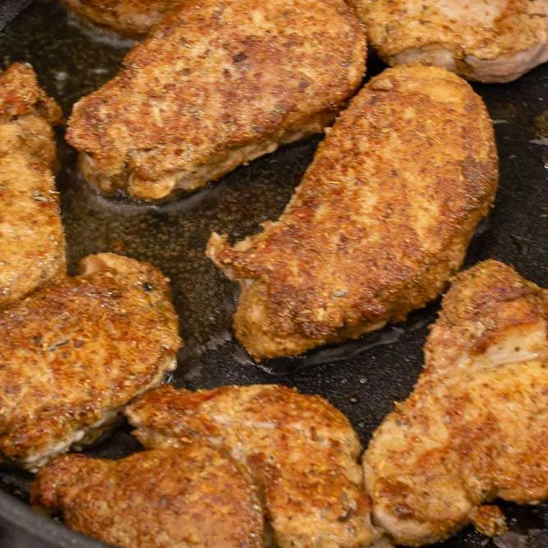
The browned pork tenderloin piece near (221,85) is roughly 53 millimeters across.
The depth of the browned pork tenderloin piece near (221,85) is 528 millimeters.
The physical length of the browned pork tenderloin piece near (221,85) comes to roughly 100 millimeters.
